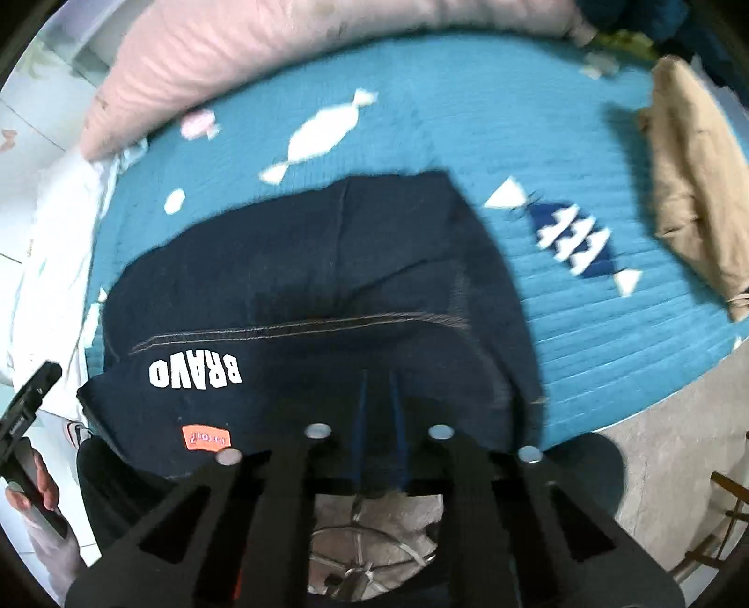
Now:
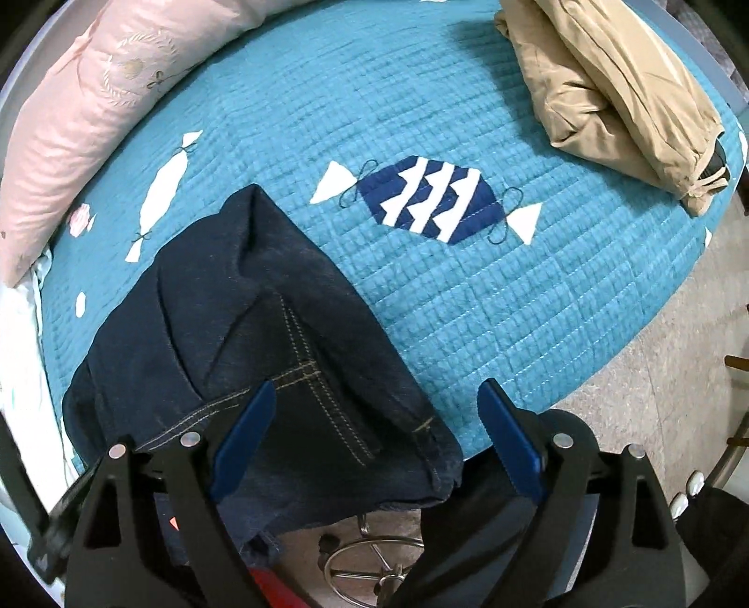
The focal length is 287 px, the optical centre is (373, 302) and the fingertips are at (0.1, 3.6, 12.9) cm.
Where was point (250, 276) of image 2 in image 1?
[446, 238]
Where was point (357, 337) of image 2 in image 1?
[515, 319]
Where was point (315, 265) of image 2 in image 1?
[493, 252]
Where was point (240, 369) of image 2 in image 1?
[395, 301]
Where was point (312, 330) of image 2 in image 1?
[479, 298]
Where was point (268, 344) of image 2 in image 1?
[432, 293]
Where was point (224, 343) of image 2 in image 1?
[390, 276]
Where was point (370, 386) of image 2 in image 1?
[514, 357]
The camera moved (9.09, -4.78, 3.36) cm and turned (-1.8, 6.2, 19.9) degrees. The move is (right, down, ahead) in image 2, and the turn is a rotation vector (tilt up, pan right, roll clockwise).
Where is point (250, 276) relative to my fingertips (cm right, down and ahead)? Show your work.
Match in image 1: (446, 238)
Lens distortion: small
Corrected for the turn = (446, 238) rotated by (1.8, -6.2, -19.9) degrees = (388, 214)
Parallax in x = 388 - 250 = 138 px
Pixels from centre = 388 - 373 = 15 px
Depth = (focal length * move right - pixels from centre * move ahead) / parallax = (287 * 9.09 - 15 * 3.36) / 138 = (2608.83 - 50.4) / 138 = 2558.43 / 138 = 18.5 cm
Right of the camera ~ -8.5 cm
Down from the camera ~ -1.8 cm
Offset = (right, down, depth) - fingertips = (-8.5, -1.8, 18.5) - (0.1, 3.6, 12.9) = (-8.6, -5.4, 5.6) cm
Between the fingers? no
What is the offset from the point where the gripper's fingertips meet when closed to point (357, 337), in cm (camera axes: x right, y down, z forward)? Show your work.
Match in image 1: (515, 319)
Lens distortion: too large to triangulate
Estimated depth ~ 18.2 cm
Right of the camera = (x - centre x) * depth / focal length = (357 - 373) * 18.2 / 287 = -1.0 cm
Down from the camera = (y - centre y) * depth / focal length = (337 - 302) * 18.2 / 287 = 2.2 cm
Offset = (right, down, depth) - fingertips = (-1.0, 2.2, 18.2) - (0.1, 3.6, 12.9) = (-1.1, -1.4, 5.3) cm
Between the fingers? no
